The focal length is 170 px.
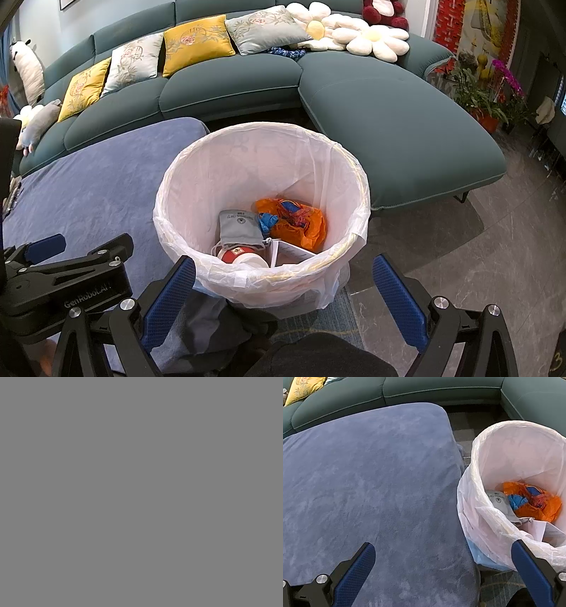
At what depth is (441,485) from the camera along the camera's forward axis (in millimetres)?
303

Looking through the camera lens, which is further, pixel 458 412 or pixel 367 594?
pixel 458 412

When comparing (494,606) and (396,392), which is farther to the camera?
(396,392)

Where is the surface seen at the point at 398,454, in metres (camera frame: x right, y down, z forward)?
(-0.057, -0.079, 0.359)

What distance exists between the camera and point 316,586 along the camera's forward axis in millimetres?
58

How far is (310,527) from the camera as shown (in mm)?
288

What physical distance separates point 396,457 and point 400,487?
80 mm

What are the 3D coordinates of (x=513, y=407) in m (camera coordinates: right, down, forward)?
(0.425, -0.420, 0.684)

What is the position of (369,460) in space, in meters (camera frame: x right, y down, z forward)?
(-0.124, -0.070, 0.363)

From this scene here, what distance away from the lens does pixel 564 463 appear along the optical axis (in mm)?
245

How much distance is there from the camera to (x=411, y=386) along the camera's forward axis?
0.794 m

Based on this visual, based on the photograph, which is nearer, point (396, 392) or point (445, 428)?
point (445, 428)

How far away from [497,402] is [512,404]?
24.2 cm

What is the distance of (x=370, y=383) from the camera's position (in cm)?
81.4

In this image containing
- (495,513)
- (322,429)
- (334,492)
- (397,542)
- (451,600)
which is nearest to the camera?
(495,513)

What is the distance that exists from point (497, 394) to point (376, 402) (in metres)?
0.700

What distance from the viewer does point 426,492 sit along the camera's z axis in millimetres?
298

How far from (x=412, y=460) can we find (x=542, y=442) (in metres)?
0.264

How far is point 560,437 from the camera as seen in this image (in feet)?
0.748

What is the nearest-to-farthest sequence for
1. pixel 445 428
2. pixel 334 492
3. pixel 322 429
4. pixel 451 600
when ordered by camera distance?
pixel 451 600
pixel 334 492
pixel 445 428
pixel 322 429

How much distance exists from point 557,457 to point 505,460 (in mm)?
113

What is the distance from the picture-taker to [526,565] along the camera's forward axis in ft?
0.244

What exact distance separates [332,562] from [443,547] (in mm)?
192
